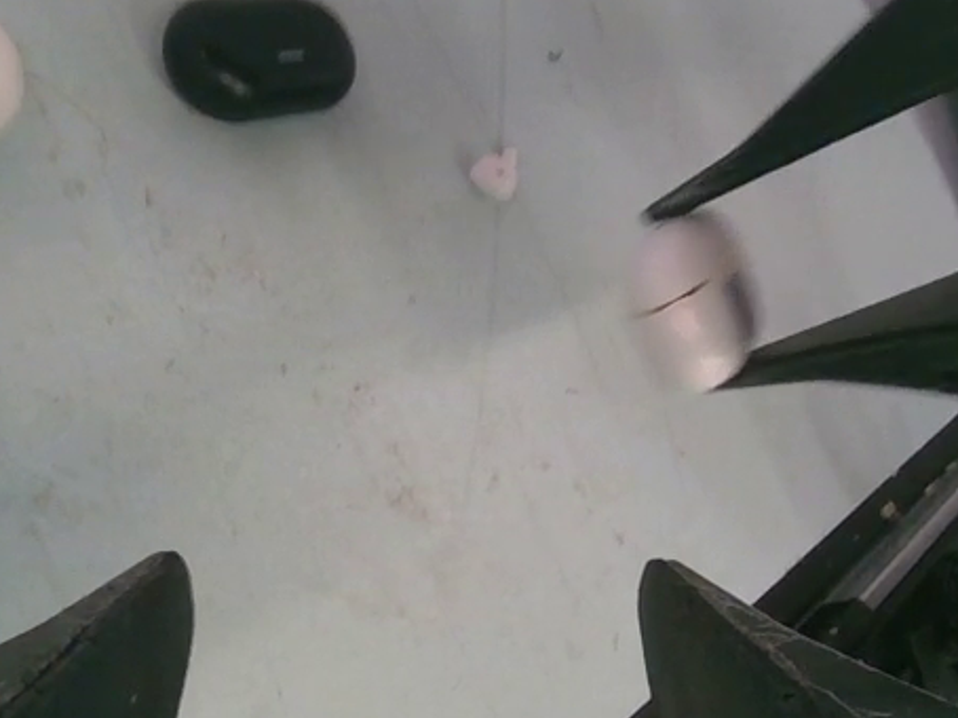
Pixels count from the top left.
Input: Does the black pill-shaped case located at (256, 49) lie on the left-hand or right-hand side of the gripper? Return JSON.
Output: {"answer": "left"}
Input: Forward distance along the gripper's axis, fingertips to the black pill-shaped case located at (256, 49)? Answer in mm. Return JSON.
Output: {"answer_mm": 191}
